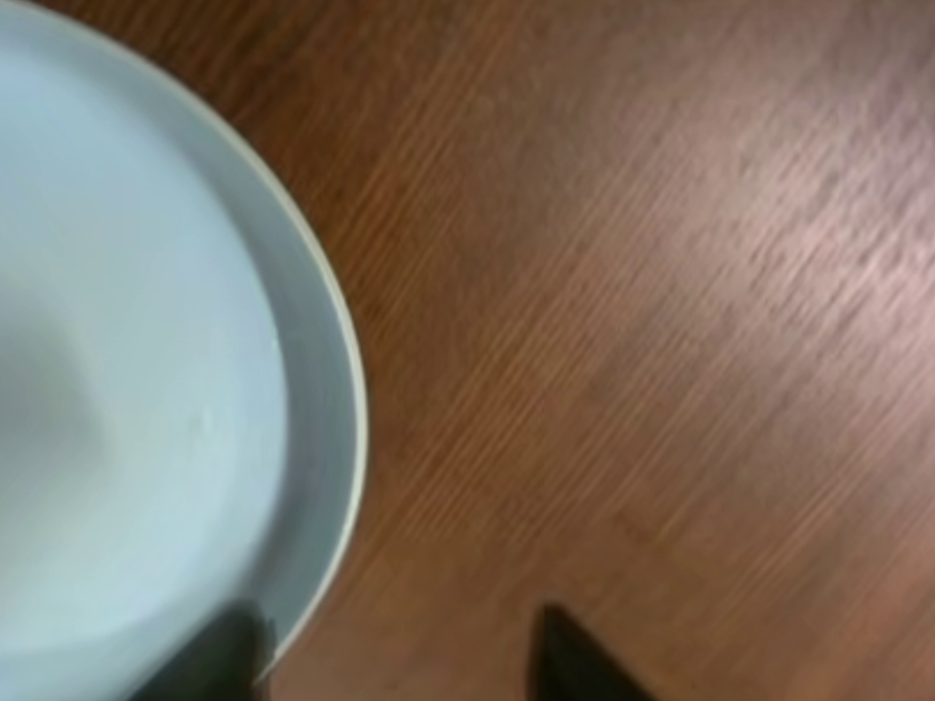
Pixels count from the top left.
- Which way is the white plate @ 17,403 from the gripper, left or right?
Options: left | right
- left
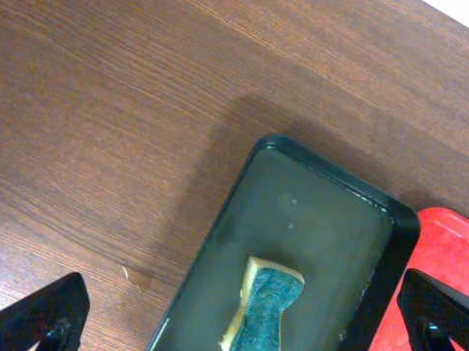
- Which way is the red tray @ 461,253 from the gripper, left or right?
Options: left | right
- right
